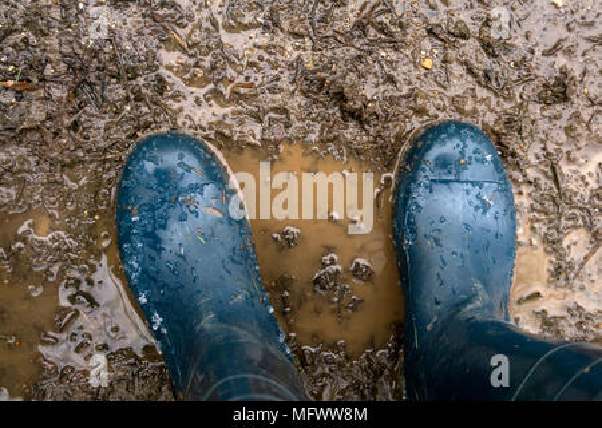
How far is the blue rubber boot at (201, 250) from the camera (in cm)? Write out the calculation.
Opposite edges: (149, 135), (238, 401)
Real size ≈ 23.9 cm
Size in pixels = √((238 - 149)² + (401 - 135)²) = 280 px
Focal length ≈ 810 px
Distance = focal length · real size / size in pixels = 810 · 23.9 / 280 = 69.1 cm
